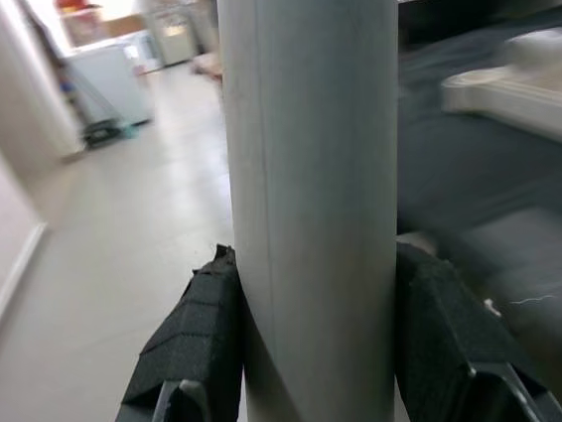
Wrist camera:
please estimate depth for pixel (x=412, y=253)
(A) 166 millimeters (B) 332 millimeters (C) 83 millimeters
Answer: C
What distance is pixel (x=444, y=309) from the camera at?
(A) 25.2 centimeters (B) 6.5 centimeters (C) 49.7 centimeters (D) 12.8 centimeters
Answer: B
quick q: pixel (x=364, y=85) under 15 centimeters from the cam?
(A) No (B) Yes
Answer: B
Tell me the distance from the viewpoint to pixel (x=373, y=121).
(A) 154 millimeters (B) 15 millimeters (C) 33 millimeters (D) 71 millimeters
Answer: D
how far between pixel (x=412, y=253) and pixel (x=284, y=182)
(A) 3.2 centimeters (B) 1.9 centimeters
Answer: A
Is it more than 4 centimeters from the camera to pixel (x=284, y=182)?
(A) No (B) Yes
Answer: B
